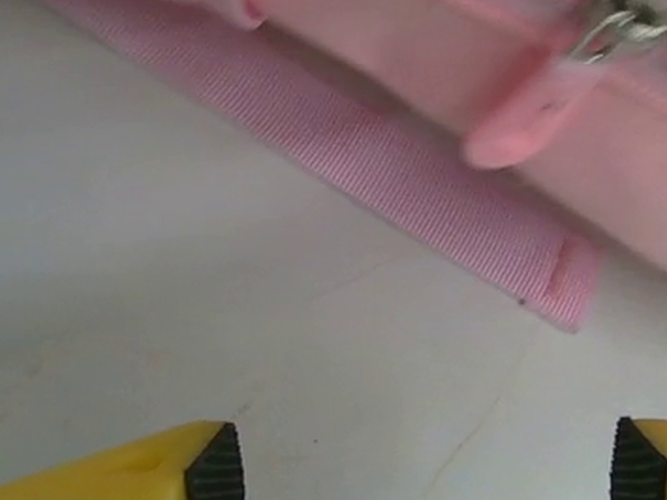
### Need the closer of the point at x=2, y=442 and the point at x=27, y=106 to the camera.
the point at x=2, y=442

### Please report the distance between the lens and the point at x=609, y=324.
about 18.6 cm

### Which is closer to where the photo was taken from, the point at x=605, y=155 or the point at x=489, y=284?
the point at x=605, y=155

### The point at x=609, y=324 from the point at x=2, y=442, distance?
about 13.9 cm

### What is the depth value of the point at x=207, y=403?
about 16.0 cm

